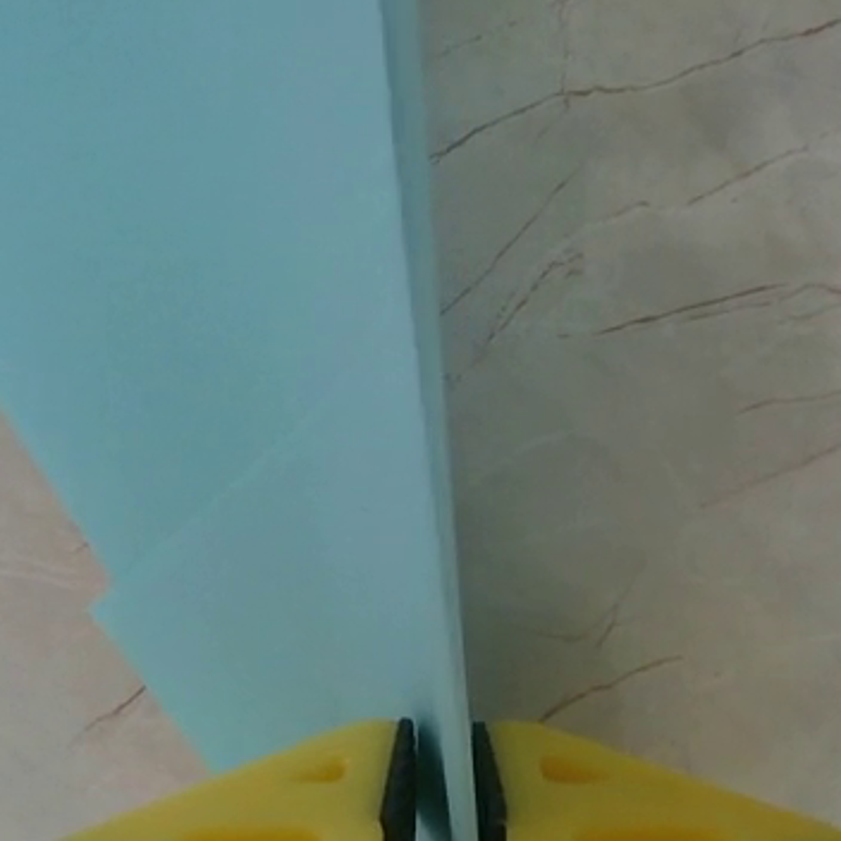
Relative move from jaws to the paper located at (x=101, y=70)?
[a] right 1.4 inches, up 2.4 inches, forward 1.5 inches
[b] left 1.4 inches, down 2.4 inches, forward 1.5 inches
[c] right 1.4 inches, down 2.4 inches, forward 1.5 inches
[d] left 1.4 inches, up 2.4 inches, forward 1.5 inches
=> [d]
